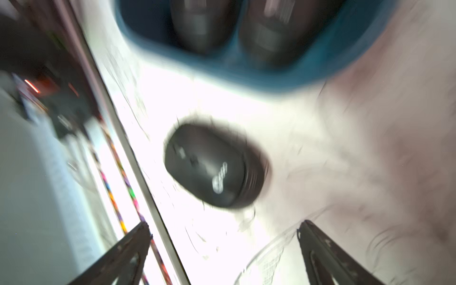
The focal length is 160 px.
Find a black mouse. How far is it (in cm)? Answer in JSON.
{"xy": [212, 163], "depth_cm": 12.8}
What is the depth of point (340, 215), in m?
0.131
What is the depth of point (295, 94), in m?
0.138
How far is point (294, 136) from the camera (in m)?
0.139
